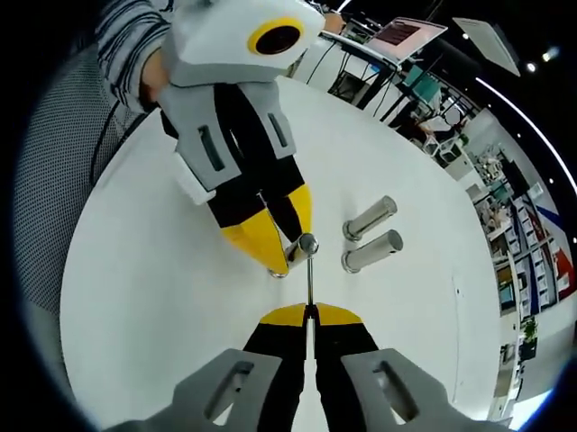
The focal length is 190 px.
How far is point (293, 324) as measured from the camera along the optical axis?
0.083m

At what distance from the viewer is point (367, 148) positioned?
33.9 cm

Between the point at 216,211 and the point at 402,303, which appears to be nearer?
the point at 216,211

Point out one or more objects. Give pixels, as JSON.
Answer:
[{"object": "cotter pin", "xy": [310, 279]}]

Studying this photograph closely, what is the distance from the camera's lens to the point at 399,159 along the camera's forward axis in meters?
0.389

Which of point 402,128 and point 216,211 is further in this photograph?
point 402,128

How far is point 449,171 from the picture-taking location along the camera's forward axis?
239.5 centimetres

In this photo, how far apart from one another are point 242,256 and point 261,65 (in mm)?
141

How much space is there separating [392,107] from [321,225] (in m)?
1.730

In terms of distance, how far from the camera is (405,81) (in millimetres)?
1132

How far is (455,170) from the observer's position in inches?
89.29

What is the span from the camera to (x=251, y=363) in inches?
1.92

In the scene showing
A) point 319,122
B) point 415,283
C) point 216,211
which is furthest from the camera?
point 319,122

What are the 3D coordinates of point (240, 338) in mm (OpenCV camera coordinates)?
(-45, 91, 121)

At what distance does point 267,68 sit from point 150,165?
6.18 inches

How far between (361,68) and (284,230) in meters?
1.957

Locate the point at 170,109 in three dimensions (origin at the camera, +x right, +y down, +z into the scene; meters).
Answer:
(-0.063, -0.054, 0.065)

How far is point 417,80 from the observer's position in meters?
1.005
